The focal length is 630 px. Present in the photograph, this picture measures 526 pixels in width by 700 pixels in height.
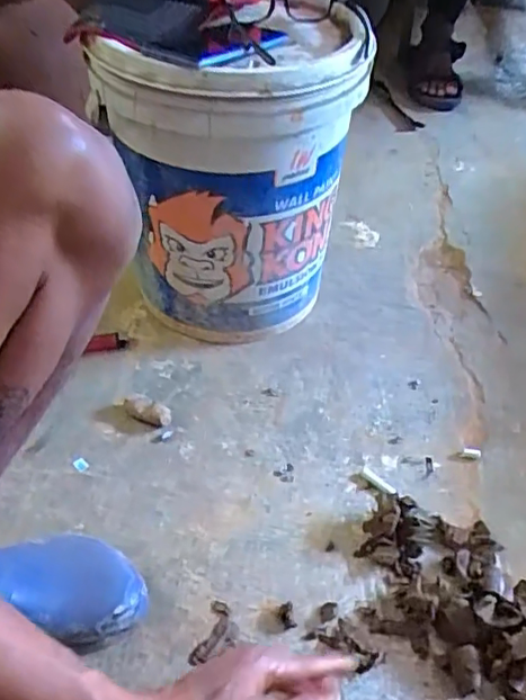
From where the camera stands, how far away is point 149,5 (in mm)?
700

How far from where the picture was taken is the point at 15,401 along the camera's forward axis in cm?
42.7

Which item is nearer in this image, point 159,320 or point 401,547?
point 401,547

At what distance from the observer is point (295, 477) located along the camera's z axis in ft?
2.35

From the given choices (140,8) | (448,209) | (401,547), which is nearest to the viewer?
(401,547)

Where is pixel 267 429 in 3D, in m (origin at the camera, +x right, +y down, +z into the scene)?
(0.005, 0.097, 0.765)

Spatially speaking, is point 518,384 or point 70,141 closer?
point 70,141

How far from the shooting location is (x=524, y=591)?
60.5cm

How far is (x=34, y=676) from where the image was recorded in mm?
373

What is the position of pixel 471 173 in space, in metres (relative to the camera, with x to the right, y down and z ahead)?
(0.383, -0.323, 1.158)

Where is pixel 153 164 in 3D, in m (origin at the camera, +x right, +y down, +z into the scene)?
(-0.119, -0.201, 0.687)

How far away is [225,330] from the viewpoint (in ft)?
2.77

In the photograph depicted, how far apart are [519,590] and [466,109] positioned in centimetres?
100.8

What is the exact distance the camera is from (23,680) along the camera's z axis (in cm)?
37.1

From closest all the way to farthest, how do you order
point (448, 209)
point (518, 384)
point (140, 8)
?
point (140, 8)
point (518, 384)
point (448, 209)

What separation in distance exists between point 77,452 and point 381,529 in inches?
13.98

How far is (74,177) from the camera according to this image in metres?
0.37

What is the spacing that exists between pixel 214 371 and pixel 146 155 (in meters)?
0.28

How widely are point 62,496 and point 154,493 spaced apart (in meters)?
0.10

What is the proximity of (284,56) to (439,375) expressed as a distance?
43.4 centimetres

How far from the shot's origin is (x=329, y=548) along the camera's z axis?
661mm

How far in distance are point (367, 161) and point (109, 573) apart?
0.86 metres
